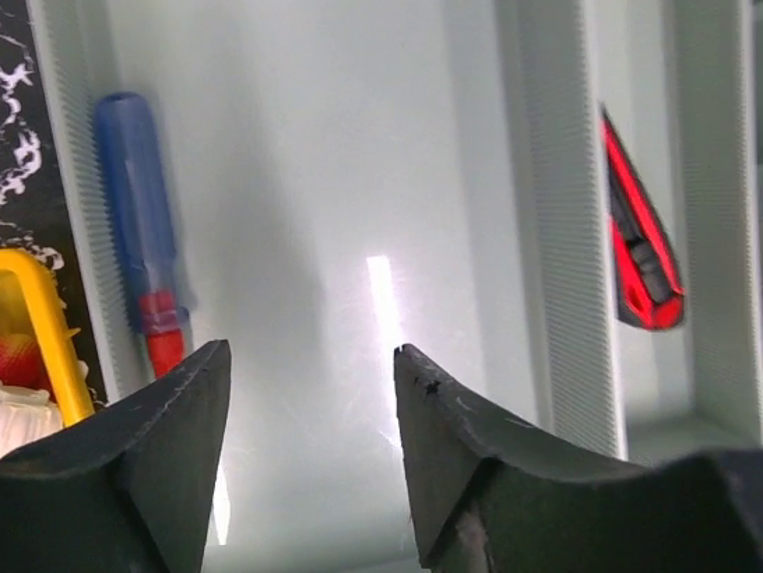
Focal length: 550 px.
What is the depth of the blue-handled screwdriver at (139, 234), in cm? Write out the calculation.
Actual size ≈ 2.0 cm
Edges: (114, 239), (172, 228)
Apparent size = √((172 − 114)² + (239 − 228)²) = 59 px
Distance = focal length × actual size / apparent size = 550 × 2.0 / 59 = 18.6 cm
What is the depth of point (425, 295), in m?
0.212
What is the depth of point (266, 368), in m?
0.209
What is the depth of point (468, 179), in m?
0.208
